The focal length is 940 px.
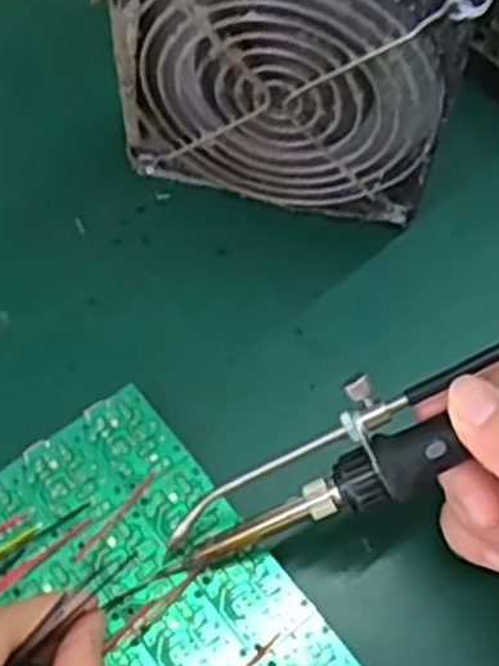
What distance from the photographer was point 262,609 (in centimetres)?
30.4

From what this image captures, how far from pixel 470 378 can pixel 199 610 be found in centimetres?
11.5

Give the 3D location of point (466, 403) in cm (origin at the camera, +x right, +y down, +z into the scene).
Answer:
(6.4, 2.1, 27.8)

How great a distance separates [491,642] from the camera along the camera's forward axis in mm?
313

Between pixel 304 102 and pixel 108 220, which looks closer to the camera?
pixel 304 102

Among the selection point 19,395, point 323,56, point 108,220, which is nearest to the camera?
point 323,56

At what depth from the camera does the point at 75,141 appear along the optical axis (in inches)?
16.02

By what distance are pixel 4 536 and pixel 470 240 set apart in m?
0.215

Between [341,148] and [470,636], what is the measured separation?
182 mm

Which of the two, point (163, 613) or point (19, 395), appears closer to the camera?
point (163, 613)

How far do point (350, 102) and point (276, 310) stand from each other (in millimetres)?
84

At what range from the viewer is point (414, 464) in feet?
0.929

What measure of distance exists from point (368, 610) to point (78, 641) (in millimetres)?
106

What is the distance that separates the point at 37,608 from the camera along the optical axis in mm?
267

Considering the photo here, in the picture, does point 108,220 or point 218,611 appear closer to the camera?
point 218,611

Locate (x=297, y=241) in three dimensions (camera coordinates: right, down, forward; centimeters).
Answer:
(2.0, -3.7, 38.7)

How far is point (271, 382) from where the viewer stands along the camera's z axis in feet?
1.182

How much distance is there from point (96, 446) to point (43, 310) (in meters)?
0.067

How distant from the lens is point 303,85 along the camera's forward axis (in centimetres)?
33.1

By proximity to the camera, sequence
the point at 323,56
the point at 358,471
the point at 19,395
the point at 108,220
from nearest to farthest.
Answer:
the point at 358,471 → the point at 323,56 → the point at 19,395 → the point at 108,220

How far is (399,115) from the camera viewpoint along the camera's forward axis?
0.335m

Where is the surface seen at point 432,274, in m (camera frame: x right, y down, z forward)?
(0.073, -0.023, 0.379)

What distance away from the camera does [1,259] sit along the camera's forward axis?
380mm
